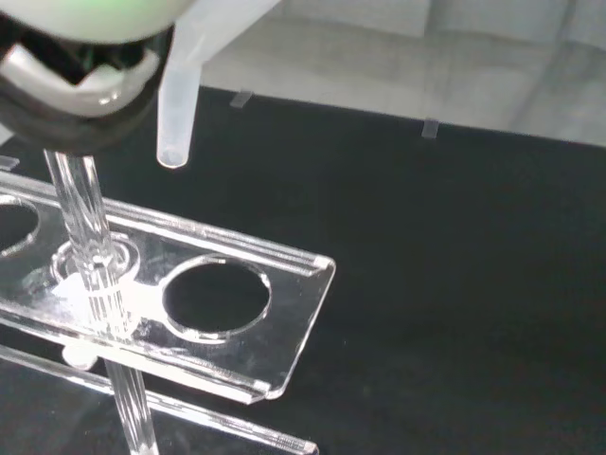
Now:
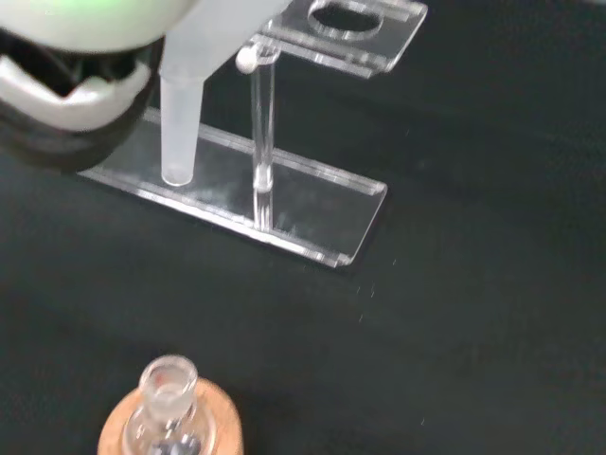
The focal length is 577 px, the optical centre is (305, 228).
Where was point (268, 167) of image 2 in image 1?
[151, 446]
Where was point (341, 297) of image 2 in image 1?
out of view
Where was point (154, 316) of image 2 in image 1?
out of view
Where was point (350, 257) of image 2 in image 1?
out of view
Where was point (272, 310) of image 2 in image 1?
out of view
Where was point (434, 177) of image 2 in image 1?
[380, 418]
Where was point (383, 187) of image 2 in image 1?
[313, 447]
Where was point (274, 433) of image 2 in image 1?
out of view
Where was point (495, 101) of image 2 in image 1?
[446, 289]
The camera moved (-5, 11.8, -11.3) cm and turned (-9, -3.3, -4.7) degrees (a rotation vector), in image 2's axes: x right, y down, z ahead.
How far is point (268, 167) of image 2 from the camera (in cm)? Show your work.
In image 1: (151, 446)
Lens distortion: small
Corrected for the turn = (151, 446) rotated by (9, 3.3, 4.7) degrees = (179, 334)
Shift in y = 334 - 167 = 167 px
Pixels from centre = 334 - 228 = 106 px
Depth = (focal length · move down - pixels from centre · move ahead) / shift = (577 · 11.8 - 106 · (-11.3)) / 167 = (6808.6 - (-1197.8)) / 167 = 8006.4 / 167 = 47.9 cm
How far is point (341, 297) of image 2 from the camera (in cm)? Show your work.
In image 1: out of view, so can't triangulate
Estimated depth ≈ 43.6 cm
